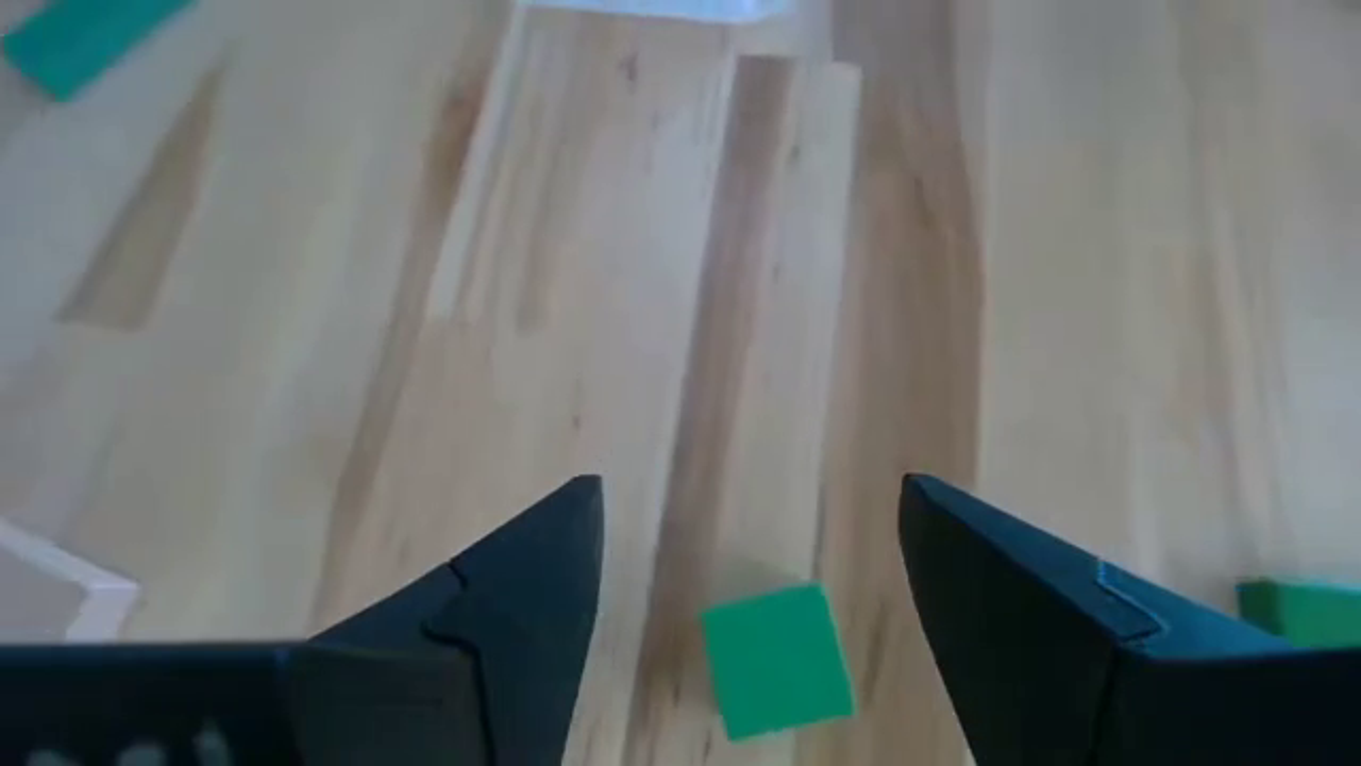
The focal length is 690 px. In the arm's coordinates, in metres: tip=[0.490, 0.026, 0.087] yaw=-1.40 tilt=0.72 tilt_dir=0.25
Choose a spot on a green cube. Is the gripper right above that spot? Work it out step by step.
Green cube: pixel (777, 660)
Where the gripper would land: (754, 564)
Offset right in the image ≈ 0.004 m
Offset up in the image ≈ -0.025 m
Image right, in the arm's axes = (cos(yaw), sin(yaw)) = (cos(-1.40), sin(-1.40)) = (0.170, -0.985)
Image up, in the arm's axes = (-sin(yaw), cos(yaw)) = (0.985, 0.170)
Move = offset right × image right + offset up × image up = 0.004 × (0.170, -0.985) + (-0.025) × (0.985, 0.170) = (-0.024, -0.008) m
Target = tip + move = (0.490, 0.026) + (-0.024, -0.008) = (0.466, 0.018) m
Length of the move = √((-0.024)² + (-0.008)²) = 0.025 m
Lined up (within 0.02 m)? 0.025 ≥ 0.02, so no
